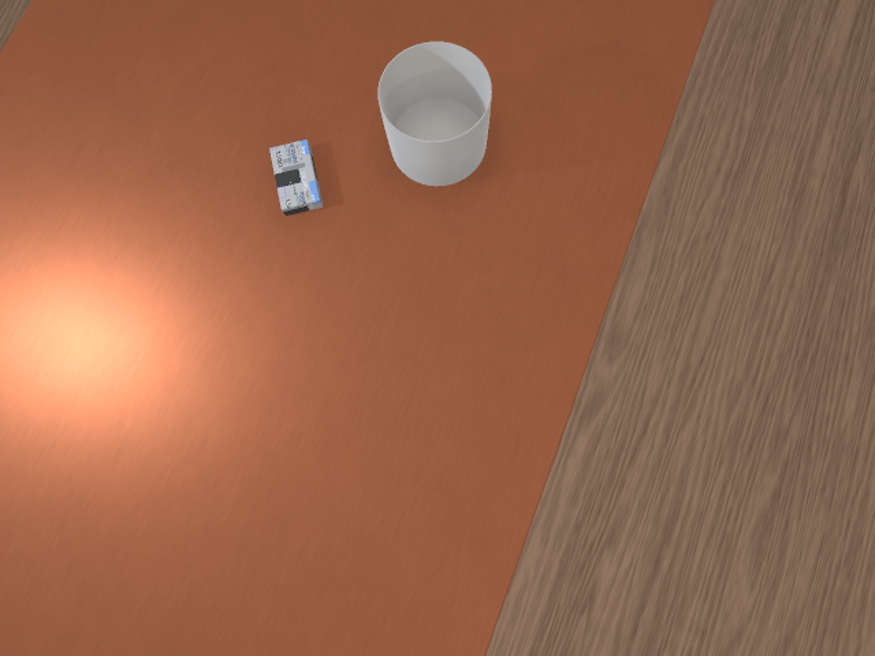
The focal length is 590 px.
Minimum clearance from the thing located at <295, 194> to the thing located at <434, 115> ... 9.6 centimeters
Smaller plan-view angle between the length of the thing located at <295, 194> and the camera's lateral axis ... 76°
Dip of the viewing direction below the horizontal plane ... 77°
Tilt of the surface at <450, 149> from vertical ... 0°
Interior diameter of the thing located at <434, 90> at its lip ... 12.0 centimeters
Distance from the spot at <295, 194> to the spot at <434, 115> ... 19.9 centimeters
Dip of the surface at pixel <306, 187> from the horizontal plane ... 0°
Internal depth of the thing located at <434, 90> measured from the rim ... 9.8 centimeters
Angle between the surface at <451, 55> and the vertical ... 0°
